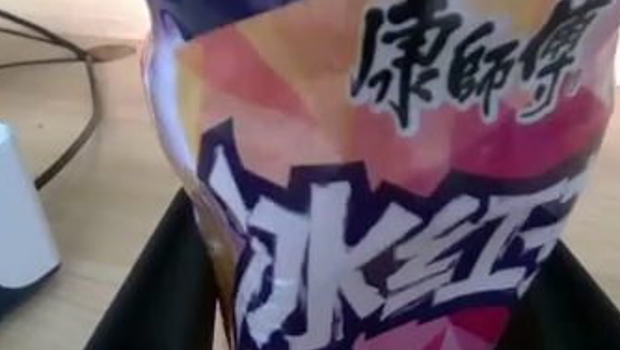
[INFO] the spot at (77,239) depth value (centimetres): 27
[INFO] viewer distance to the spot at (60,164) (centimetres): 32
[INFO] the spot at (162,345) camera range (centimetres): 8
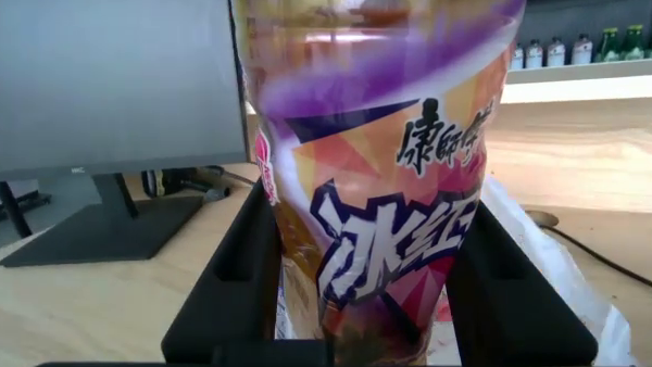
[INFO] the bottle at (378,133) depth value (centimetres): 6
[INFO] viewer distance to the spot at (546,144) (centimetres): 42
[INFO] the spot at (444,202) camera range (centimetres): 7
